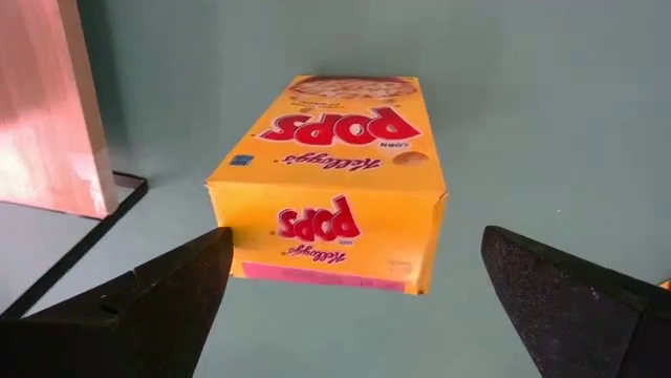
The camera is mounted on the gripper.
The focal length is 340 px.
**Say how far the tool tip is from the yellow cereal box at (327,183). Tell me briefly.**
Approximately 2.5cm.

